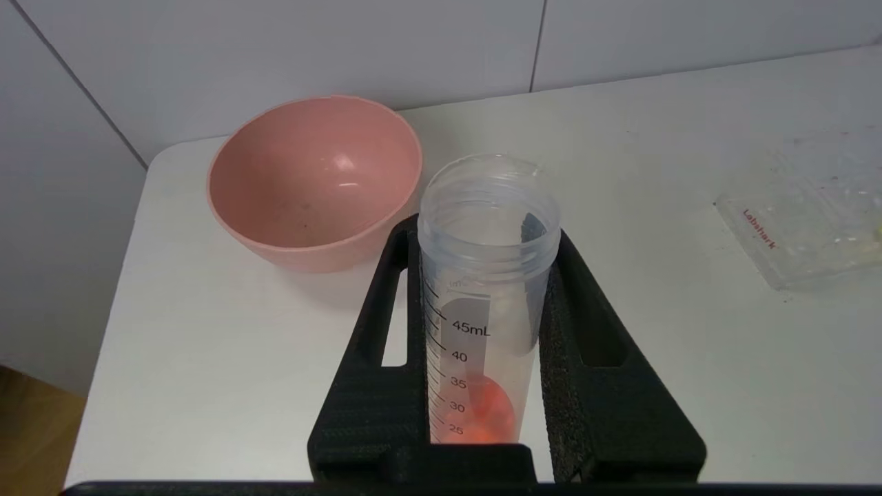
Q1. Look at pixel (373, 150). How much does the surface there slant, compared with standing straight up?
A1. 22 deg.

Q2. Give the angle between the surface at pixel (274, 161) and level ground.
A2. 66 deg.

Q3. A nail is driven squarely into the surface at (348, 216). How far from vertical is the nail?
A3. 3 deg.

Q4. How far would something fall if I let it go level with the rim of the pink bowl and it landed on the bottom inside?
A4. 0.07 m.

